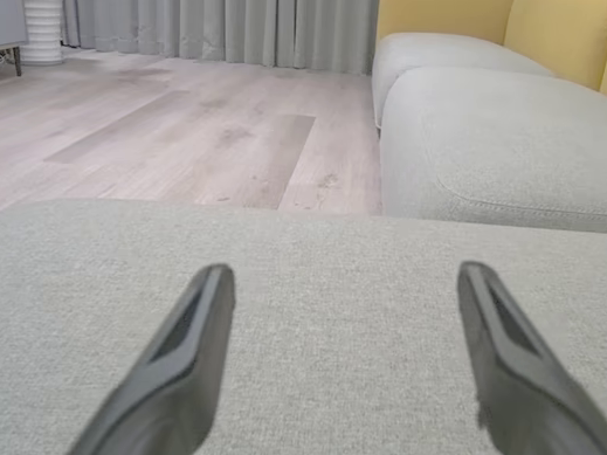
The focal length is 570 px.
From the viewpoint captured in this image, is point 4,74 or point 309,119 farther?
point 4,74

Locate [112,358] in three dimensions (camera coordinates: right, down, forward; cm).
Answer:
(-9.4, 6.5, 28.7)

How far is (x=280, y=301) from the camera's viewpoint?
0.336m

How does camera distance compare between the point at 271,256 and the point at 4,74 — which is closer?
the point at 271,256

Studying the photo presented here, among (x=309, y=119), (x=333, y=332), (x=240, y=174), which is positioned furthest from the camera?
(x=309, y=119)

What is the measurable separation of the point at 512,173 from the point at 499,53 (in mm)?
1539

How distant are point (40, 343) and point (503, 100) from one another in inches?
38.61

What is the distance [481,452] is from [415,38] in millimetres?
2335

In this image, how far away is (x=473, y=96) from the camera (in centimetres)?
111.4

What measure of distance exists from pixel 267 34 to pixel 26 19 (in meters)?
1.370

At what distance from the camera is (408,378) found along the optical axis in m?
0.276

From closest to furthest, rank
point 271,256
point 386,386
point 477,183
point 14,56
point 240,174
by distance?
point 386,386 → point 271,256 → point 477,183 → point 240,174 → point 14,56

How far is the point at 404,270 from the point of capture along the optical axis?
0.377 m

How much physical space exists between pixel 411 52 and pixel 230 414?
72.80 inches

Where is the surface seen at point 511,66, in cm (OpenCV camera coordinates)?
(63.6, -49.6, 171.5)

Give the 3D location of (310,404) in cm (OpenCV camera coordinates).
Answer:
(0.3, 8.0, 25.9)

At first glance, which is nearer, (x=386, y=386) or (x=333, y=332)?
(x=386, y=386)

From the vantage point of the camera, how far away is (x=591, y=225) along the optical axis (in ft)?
2.109

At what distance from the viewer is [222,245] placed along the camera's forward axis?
1.361ft

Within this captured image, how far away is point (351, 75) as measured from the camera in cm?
350.5

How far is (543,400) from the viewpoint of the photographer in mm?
72

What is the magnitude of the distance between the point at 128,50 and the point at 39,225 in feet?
11.954

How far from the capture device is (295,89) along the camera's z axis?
3.020 metres
